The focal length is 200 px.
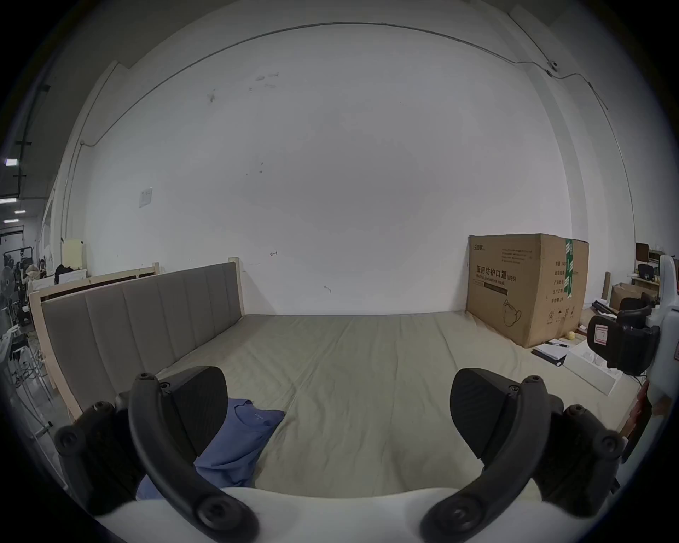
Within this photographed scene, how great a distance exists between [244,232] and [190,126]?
121.1cm

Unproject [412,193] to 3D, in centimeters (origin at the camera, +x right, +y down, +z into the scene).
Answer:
(44.6, -48.1, 111.9)

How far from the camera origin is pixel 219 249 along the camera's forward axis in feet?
4.000

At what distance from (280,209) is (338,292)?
63.1 centimetres

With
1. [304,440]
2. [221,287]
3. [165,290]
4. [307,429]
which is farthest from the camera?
[221,287]

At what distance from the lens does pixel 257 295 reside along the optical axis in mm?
1247

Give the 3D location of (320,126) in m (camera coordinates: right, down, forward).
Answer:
(-0.129, -0.957, 1.084)

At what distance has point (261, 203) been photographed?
3.839 ft

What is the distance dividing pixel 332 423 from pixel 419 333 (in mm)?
643

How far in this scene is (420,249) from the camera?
1.164 m

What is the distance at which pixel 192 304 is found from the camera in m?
0.748

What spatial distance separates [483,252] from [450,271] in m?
0.252

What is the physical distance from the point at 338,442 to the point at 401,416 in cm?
17.0

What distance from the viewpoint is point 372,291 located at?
1.210m

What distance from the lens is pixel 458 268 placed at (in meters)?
1.166

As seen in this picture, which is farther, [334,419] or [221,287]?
[221,287]

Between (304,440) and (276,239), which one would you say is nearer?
(304,440)

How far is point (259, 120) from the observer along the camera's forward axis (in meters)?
1.088

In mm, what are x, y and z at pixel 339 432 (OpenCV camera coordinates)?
(-1, 371, 370)

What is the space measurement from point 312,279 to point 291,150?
84.5 centimetres

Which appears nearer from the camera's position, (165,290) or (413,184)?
(165,290)

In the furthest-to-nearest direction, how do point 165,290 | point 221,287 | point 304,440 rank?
point 221,287 > point 165,290 > point 304,440

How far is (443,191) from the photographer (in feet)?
3.617
